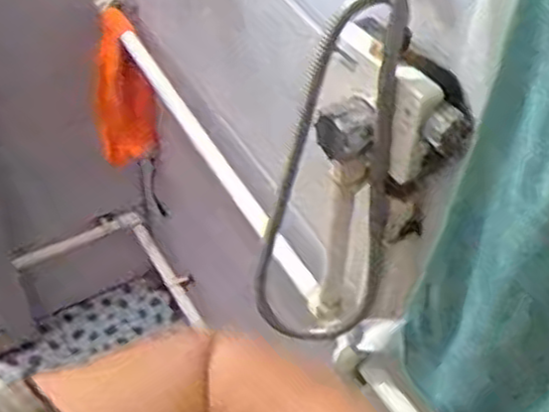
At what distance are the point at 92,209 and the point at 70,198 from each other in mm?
58

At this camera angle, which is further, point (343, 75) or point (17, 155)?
point (17, 155)

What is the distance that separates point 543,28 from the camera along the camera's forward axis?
1.163 ft

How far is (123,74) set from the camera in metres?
1.43

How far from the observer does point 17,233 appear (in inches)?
70.40

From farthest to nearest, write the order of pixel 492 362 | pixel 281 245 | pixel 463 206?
1. pixel 281 245
2. pixel 492 362
3. pixel 463 206

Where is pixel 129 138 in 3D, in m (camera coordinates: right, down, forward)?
(-0.304, -0.143, 1.611)

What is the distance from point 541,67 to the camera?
0.36 meters

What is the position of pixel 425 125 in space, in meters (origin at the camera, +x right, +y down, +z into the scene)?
(0.122, -0.065, 0.603)

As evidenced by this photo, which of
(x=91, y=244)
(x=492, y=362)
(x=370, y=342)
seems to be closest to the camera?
(x=492, y=362)

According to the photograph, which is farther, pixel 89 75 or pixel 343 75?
pixel 89 75

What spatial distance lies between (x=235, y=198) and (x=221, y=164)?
84mm

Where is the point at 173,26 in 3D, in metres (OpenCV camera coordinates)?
(-0.173, -0.308, 1.298)

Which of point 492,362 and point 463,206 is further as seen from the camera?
point 492,362

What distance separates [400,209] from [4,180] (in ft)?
3.92

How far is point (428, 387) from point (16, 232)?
1404mm

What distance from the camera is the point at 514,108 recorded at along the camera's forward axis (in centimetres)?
39.4

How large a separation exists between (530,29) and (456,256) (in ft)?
0.58

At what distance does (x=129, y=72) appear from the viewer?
1.42 m

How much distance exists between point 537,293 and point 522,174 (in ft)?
0.26

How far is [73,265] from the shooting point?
1.87 m

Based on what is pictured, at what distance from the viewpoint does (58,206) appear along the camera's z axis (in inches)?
69.27

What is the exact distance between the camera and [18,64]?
1.47 m
